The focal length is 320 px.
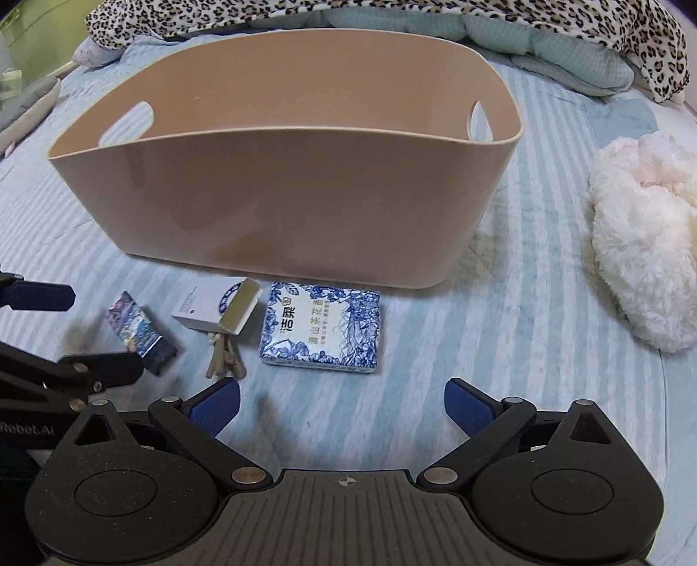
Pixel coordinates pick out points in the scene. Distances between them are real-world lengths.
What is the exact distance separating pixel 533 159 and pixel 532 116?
0.422 feet

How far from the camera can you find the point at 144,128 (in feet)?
1.049

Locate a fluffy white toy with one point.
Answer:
(645, 244)

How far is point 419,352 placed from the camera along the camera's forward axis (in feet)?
0.615

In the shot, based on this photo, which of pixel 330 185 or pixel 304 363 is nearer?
pixel 330 185

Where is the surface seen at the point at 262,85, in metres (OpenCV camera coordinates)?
(-0.081, -0.214, 0.256)

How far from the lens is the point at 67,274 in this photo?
0.215 meters

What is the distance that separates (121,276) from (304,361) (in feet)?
0.558

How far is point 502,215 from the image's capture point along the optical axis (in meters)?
0.237

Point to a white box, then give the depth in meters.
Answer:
[214,307], 0.163 meters

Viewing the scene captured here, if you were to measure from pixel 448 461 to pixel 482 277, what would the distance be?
172mm

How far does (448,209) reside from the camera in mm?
133

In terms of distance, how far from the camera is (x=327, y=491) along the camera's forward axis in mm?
54

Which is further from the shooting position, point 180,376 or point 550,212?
point 550,212

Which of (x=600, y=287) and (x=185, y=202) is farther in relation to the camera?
(x=600, y=287)

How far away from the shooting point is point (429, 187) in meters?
0.122

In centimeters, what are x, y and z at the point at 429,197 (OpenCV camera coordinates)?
(3.4, -4.5, 12.7)

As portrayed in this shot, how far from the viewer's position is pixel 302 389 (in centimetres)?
17.7

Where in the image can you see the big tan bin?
(283,196)

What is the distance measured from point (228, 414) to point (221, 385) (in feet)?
0.041

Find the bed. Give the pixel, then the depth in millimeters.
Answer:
(501, 348), 186 millimeters
